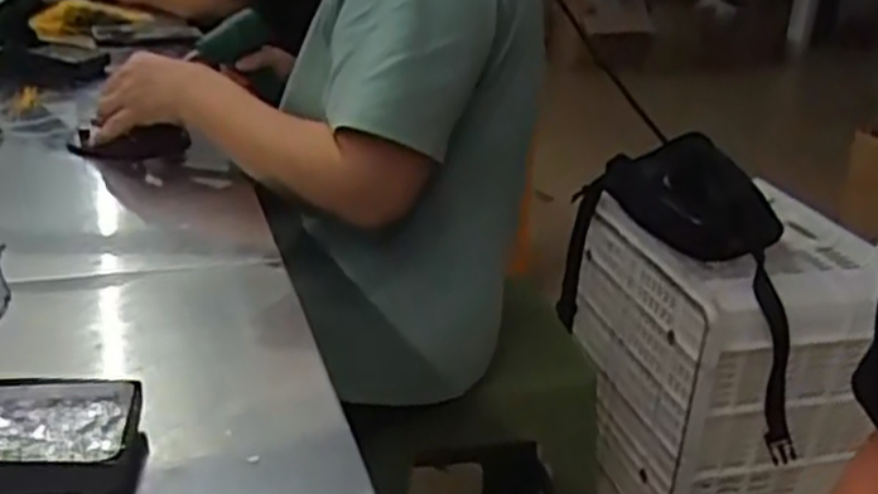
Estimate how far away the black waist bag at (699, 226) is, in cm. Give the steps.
Edges: (613, 158), (795, 457)
Actual span ≈ 47.0 cm
Span in the image = √((795 − 613)² + (457 − 158)²) = 350 px
Focal length ≈ 920 px
Distance = focal length × actual span ÷ span in the image = 920 × 47.0 ÷ 350 = 123.5 cm
